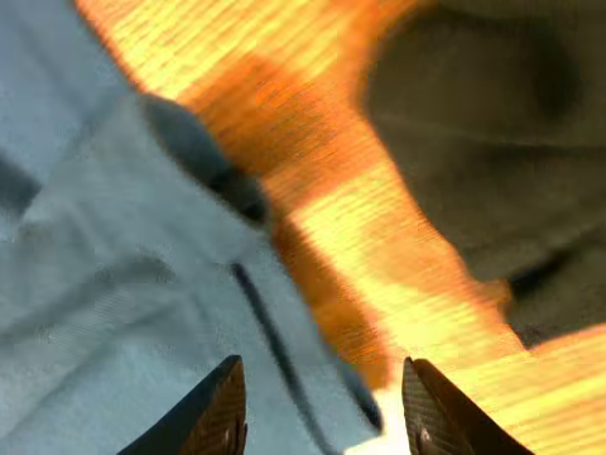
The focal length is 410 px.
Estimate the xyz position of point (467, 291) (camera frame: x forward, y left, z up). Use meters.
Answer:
(0.119, -0.049, -0.019)

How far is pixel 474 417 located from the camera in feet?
0.205

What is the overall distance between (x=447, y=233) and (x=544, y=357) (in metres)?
0.051

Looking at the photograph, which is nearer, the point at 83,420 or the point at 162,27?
the point at 162,27

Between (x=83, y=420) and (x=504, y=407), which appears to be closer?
(x=504, y=407)

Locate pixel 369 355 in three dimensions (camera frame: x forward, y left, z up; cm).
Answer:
(13.5, -2.2, -4.2)

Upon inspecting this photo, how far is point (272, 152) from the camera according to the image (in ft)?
0.394

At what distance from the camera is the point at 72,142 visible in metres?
0.136

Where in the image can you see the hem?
(293,367)

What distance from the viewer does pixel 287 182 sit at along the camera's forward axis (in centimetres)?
12.2

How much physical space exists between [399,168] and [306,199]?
0.095 ft

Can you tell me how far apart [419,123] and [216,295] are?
0.084 meters

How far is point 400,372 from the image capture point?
134 mm

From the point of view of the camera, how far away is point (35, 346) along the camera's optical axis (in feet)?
0.535

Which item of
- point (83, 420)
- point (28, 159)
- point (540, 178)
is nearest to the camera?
point (540, 178)

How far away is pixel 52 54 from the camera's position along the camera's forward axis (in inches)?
5.03

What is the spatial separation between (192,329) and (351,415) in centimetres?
6.3

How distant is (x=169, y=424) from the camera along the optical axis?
64 millimetres
